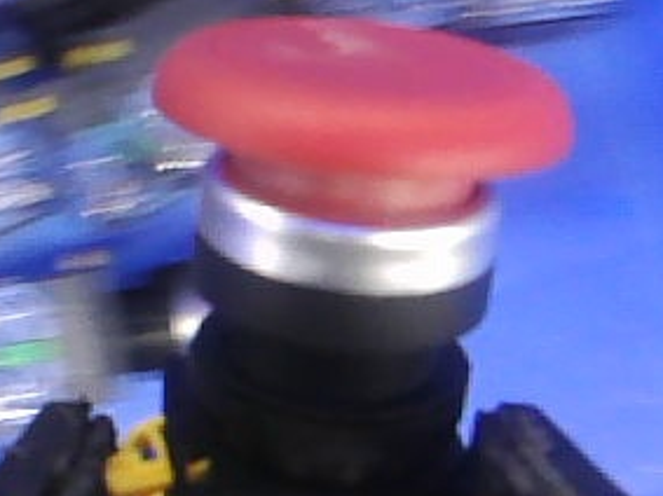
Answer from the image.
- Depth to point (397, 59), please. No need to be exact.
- 11 cm
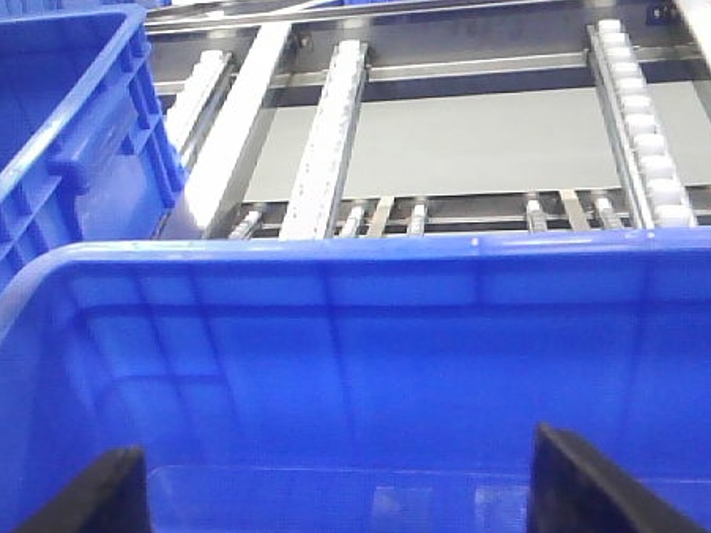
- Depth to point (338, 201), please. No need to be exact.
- 69 cm
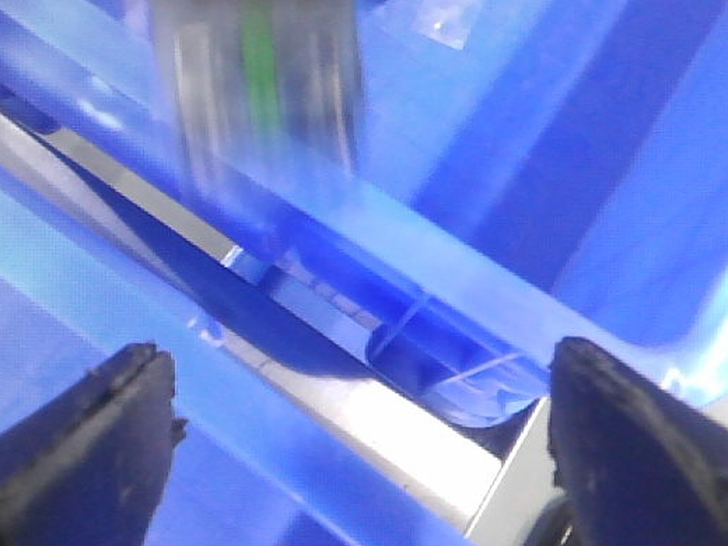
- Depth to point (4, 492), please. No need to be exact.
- 7 cm
